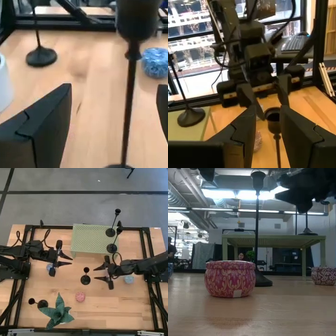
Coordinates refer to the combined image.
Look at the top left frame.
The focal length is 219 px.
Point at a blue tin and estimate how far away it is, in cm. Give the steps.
Location: (158, 62)
Endpoints: (157, 47), (157, 79)
Size in pixels = 79 - 47 = 32 px
Real size: about 6.4 cm
Distance from the camera = focal length * real size / size in pixels = 219 * 6.4 / 32 = 43.8 cm
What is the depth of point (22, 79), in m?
0.427
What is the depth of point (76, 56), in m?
0.497
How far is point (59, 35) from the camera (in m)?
0.582
